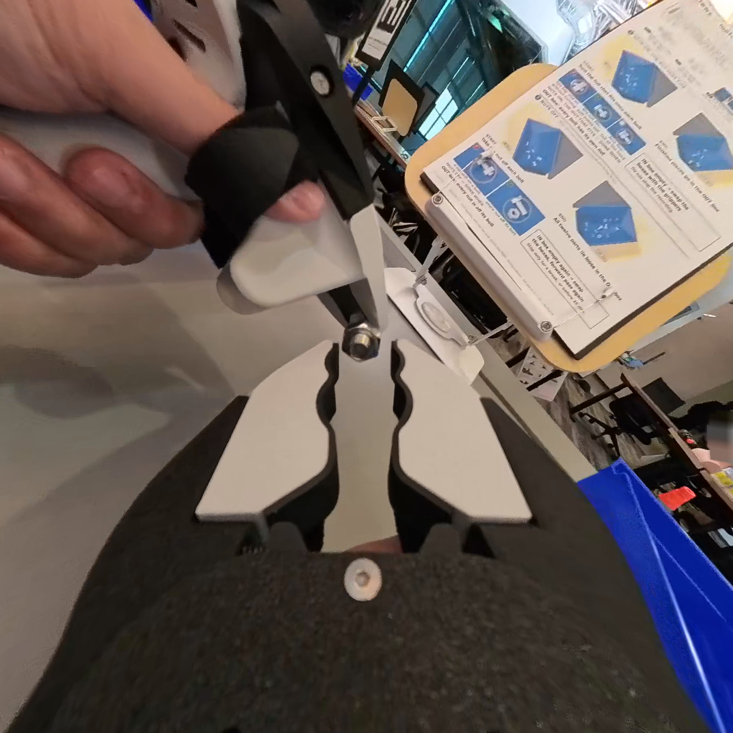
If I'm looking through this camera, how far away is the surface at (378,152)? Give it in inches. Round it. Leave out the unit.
98
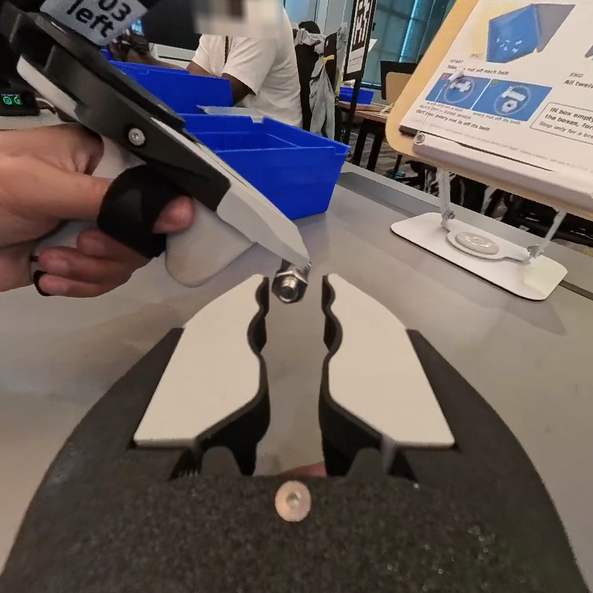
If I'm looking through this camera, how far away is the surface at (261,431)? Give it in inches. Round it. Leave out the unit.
3
